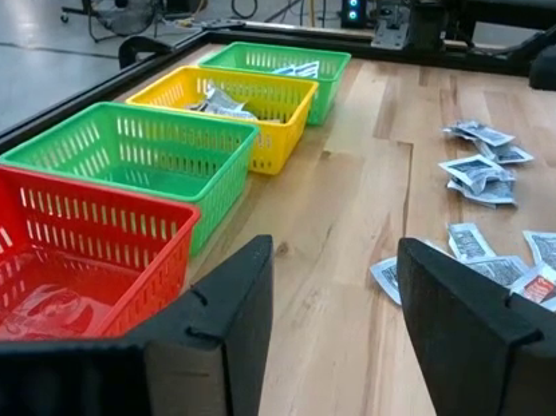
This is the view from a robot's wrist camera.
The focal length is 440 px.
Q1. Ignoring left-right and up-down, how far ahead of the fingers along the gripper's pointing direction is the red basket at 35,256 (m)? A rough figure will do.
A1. Roughly 0.16 m.

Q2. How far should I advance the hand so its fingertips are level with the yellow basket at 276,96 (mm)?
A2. Roughly 372 mm.

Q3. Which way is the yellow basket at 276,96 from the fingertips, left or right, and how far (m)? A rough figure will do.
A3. Left: 0.04 m.

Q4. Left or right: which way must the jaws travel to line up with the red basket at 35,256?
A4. Left.

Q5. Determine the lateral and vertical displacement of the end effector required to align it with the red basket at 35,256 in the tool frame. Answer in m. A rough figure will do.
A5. Left: 0.19 m, then down: 0.09 m.

